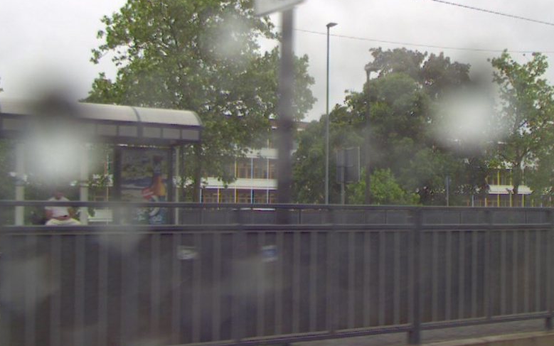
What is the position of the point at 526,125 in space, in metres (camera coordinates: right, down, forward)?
(14.66, -2.70, 41.48)

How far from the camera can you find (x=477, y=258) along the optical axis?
5329 mm

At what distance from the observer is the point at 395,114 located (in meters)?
43.4

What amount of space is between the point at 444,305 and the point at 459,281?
0.21m

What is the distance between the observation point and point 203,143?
33399 millimetres

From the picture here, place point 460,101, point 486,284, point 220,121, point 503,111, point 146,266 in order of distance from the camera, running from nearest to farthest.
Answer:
1. point 146,266
2. point 486,284
3. point 220,121
4. point 460,101
5. point 503,111

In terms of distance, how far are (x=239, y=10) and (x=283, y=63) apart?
27128 mm

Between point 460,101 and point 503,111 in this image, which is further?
point 503,111

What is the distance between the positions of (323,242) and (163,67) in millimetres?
14597

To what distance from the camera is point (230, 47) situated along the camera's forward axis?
96.2 ft

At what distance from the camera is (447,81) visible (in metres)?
50.3

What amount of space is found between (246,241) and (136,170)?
319 centimetres

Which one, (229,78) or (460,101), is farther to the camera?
(460,101)

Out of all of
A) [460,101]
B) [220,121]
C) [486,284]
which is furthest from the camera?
[460,101]

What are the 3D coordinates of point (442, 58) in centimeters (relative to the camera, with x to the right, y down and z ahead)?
(1122, -746, 4786)

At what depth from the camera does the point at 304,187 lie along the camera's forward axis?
44.1 m

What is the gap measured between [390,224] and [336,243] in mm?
4835

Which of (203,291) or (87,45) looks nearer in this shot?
(203,291)

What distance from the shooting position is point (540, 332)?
216 inches

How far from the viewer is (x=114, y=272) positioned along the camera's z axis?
155 inches

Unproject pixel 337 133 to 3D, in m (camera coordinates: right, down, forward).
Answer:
(3.69, -2.30, 43.25)

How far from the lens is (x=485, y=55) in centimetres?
4440

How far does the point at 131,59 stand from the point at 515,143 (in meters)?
24.4
